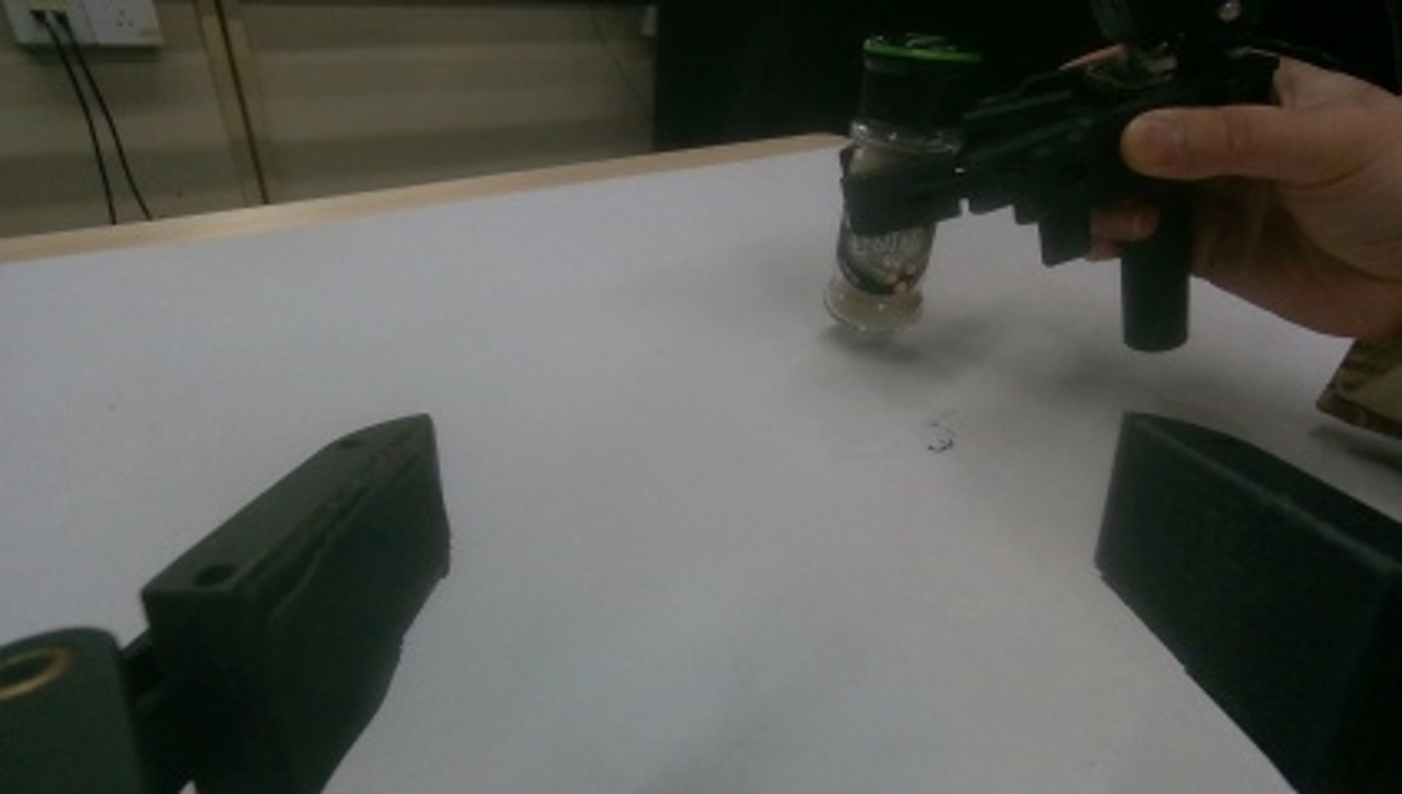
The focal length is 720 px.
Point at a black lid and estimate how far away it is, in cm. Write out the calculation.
Pixel: (920, 71)
Endpoints: (865, 79), (971, 85)
Span in the image = sqrt((971 - 865)^2 + (85 - 79)^2) = 106 px
Actual span: about 3.6 cm
Depth = focal length * actual span / span in the image = 720 * 3.6 / 106 = 24.5 cm
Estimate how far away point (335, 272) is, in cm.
32.6
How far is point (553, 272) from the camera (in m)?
0.349
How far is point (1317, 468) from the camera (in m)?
0.268
